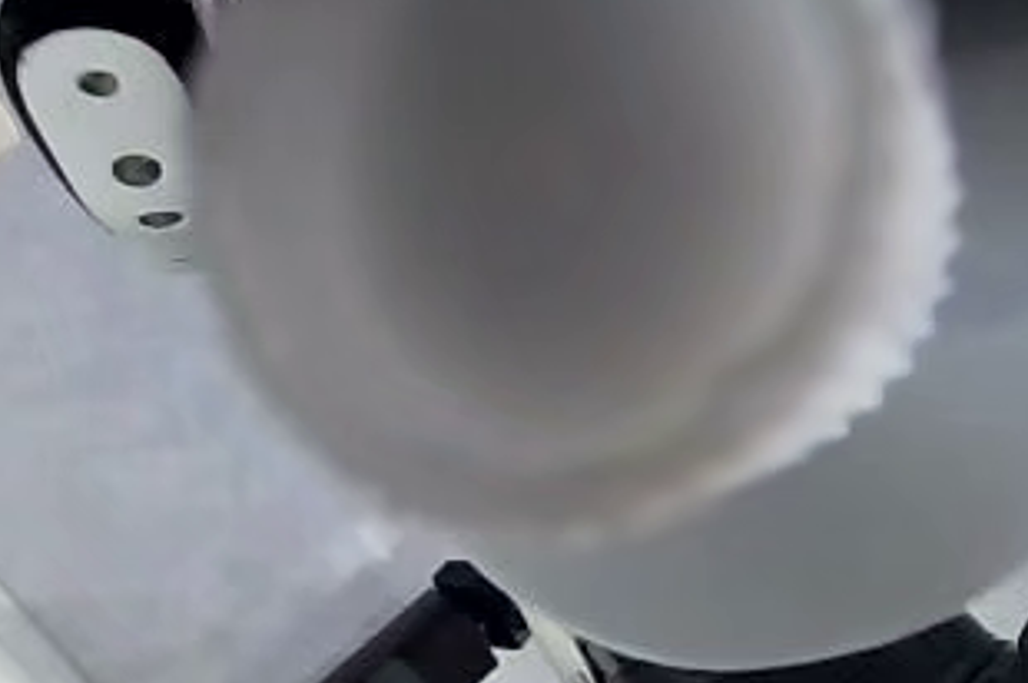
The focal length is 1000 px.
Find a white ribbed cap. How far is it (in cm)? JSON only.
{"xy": [575, 174], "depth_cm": 5.7}
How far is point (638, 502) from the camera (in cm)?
6.1
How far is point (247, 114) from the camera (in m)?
0.061
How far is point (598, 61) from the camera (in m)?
0.055
